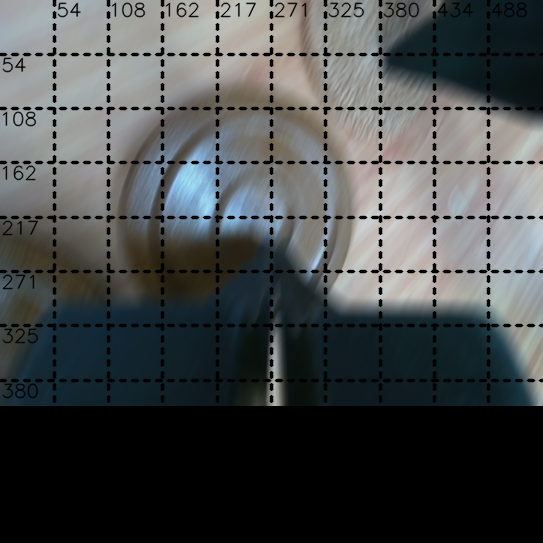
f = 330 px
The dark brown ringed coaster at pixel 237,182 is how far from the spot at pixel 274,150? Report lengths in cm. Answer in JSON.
{"estimate_cm": 2.2}
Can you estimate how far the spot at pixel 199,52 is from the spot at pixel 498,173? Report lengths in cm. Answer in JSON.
{"estimate_cm": 25.3}
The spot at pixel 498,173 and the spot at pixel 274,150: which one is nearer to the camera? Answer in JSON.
{"estimate": "spot at pixel 274,150"}
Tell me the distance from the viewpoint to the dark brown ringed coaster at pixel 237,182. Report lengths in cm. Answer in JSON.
{"estimate_cm": 13.9}
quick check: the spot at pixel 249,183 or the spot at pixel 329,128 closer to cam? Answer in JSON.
{"estimate": "spot at pixel 249,183"}
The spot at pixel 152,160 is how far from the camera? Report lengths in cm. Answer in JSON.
{"estimate_cm": 11.9}
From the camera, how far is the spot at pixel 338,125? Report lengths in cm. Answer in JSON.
{"estimate_cm": 17.3}
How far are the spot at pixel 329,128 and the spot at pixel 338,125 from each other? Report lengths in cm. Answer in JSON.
{"estimate_cm": 0.7}
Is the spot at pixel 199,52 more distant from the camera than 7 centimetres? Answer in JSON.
{"estimate": true}
